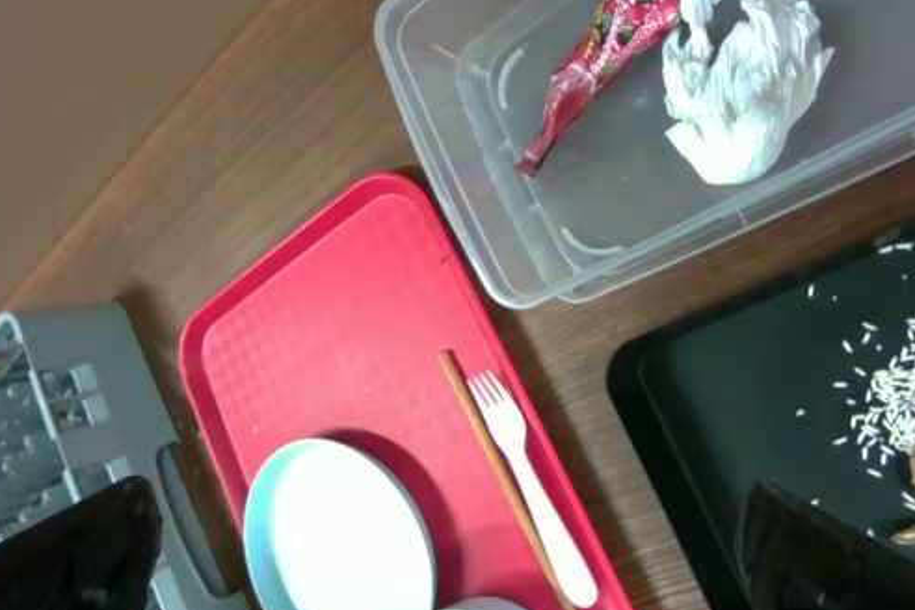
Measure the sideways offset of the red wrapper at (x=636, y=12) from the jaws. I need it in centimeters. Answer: right by 10.5 cm
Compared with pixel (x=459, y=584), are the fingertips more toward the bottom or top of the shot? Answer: top
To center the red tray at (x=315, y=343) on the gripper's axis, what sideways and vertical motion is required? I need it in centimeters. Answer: left by 10.9 cm and down by 17.2 cm
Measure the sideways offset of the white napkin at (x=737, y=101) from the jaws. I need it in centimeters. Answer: right by 14.2 cm
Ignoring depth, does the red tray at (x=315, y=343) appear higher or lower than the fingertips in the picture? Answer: higher
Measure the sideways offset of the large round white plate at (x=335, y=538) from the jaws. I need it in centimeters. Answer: left by 9.1 cm
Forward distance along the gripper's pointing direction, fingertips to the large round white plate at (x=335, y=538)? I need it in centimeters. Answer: 27.9 cm
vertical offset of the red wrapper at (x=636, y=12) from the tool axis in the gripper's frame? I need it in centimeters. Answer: up by 7.1 cm
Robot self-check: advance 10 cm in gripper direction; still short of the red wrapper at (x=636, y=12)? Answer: yes
